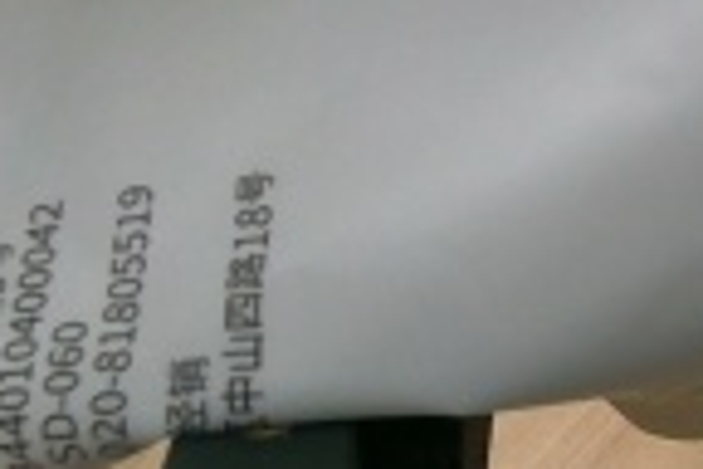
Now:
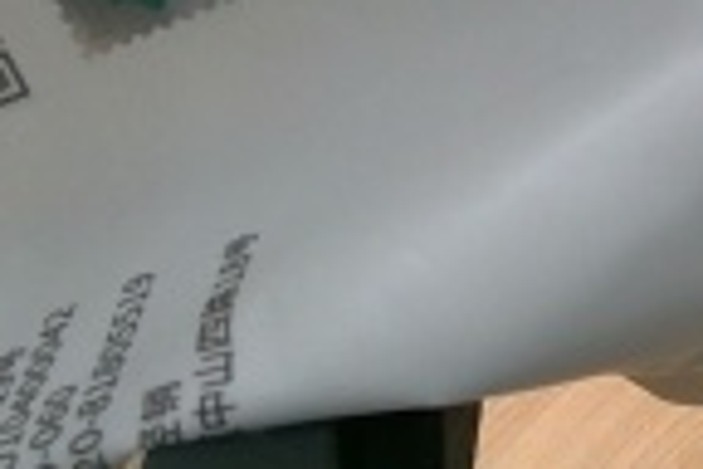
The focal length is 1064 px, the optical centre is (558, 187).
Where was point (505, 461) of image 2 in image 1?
hidden
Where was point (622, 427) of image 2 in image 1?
hidden
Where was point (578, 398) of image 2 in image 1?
hidden
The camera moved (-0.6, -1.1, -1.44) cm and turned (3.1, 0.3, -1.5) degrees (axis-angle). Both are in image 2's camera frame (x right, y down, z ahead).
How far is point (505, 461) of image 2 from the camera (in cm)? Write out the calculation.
Match in image 1: hidden, so can't triangulate
Estimated depth ≈ 27.9 cm
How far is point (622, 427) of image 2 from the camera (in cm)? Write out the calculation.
Match in image 1: hidden, so can't triangulate
Estimated depth ≈ 29.0 cm
